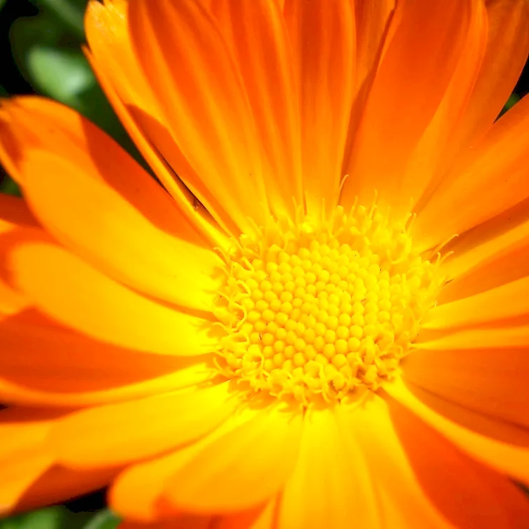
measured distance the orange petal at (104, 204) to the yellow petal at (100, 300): 0.7 cm
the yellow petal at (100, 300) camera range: 7.9 cm
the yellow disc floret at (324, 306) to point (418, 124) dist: 1.7 cm
